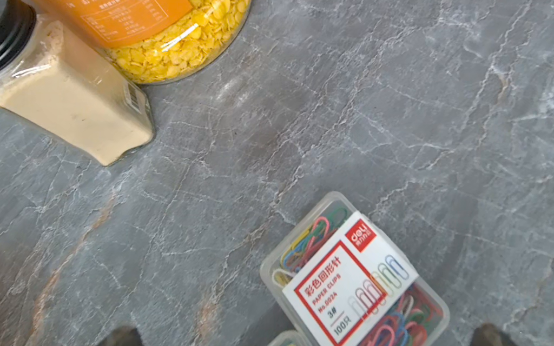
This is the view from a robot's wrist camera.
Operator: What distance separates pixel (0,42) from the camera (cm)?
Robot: 17.1
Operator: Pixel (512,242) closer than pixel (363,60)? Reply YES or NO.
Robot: YES
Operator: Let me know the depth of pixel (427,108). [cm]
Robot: 19.3
